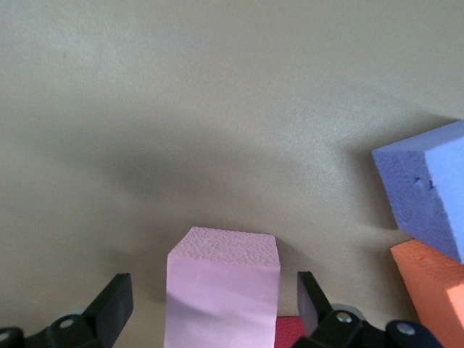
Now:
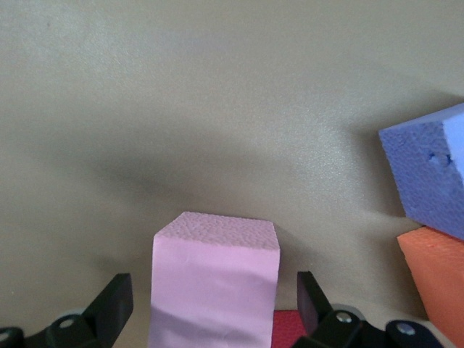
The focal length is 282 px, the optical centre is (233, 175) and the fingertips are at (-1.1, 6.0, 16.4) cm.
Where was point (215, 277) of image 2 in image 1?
[223, 291]
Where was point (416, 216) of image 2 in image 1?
[407, 230]
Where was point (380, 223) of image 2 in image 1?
[375, 236]
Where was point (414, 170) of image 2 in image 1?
[403, 189]
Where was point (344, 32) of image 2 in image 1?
[338, 59]
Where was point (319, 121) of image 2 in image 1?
[316, 142]
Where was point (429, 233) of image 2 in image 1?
[419, 246]
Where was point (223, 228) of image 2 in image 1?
[229, 244]
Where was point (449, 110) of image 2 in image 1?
[434, 134]
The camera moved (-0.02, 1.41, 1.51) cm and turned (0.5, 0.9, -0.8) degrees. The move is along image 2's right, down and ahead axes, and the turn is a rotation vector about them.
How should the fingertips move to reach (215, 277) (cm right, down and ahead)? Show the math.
In image 1: (223, 291)
Lens distortion: small
With the camera's turn undone = (223, 291) rotated by (-0.5, -0.9, 0.8) degrees = (217, 294)
Parallax in y = 294 − 277 = 17 px
Pixels from centre = 294 − 175 = 119 px
Depth = (focal length × move down − pixels from centre × move ahead) / parallax = (282 × 1.41 − 119 × 1.51) / 17 = (397.62 − 179.69) / 17 = 217.93 / 17 = 12.8 cm
Right of the camera = (x − centre x) × depth / focal length = (215 − 233) × 12.8 / 282 = -0.8 cm
Down from the camera = (y − centre y) × depth / focal length = (277 − 175) × 12.8 / 282 = 4.6 cm
Offset = (right, down, depth) − fingertips = (-0.8, 4.6, 12.8) − (-1.1, 6.0, 16.4) = (0.3, -1.4, -3.6) cm
Would closing now pinch that exact spot? maybe
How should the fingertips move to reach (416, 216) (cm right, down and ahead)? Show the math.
In image 1: (407, 230)
Lens distortion: small
With the camera's turn undone = (407, 230) rotated by (-0.5, -0.9, 0.8) degrees = (400, 234)
Parallax in y = 234 − 216 = 18 px
Pixels from centre = 234 − 175 = 59 px
Depth = (focal length × move down − pixels from centre × move ahead) / parallax = (282 × 1.41 − 59 × 1.51) / 18 = (397.62 − 89.09) / 18 = 308.53 / 18 = 17.1 cm
Right of the camera ≈ 11.2 cm
Down from the camera ≈ 2.6 cm
Offset = (right, down, depth) − fingertips = (11.2, 2.6, 17.1) − (-1.1, 6.0, 16.4) = (12.3, -3.4, 0.7) cm
Would closing now pinch that exact spot? no
